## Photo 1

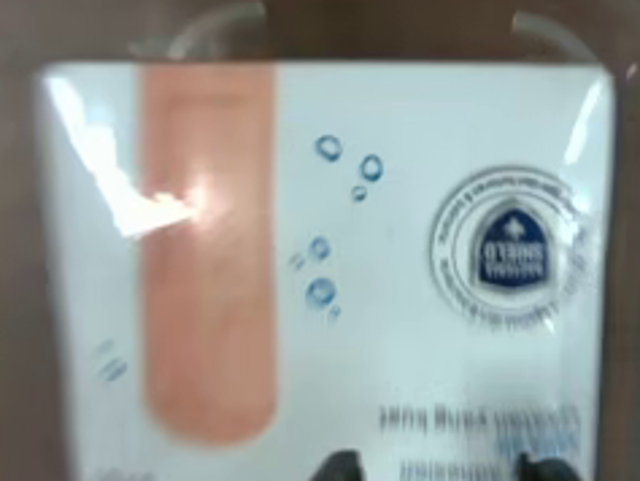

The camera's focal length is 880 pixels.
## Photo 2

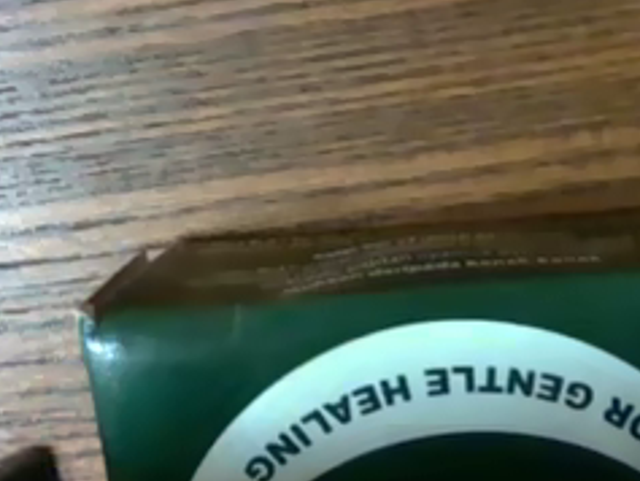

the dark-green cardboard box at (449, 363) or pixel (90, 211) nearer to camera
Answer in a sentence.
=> The dark-green cardboard box at (449, 363) is nearer the lens.
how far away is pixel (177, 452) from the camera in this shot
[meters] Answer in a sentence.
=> Its depth is about 0.081 m.
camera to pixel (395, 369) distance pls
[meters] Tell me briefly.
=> Close to 0.076 m.
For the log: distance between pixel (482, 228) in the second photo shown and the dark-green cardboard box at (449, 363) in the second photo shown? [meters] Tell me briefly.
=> 0.028 m or so.
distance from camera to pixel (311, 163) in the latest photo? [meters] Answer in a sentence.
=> It's 0.102 m away.
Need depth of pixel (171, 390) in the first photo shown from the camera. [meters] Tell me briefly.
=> Roughly 0.129 m.
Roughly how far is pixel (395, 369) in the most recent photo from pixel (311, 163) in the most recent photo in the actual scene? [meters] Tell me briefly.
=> Just about 0.034 m.
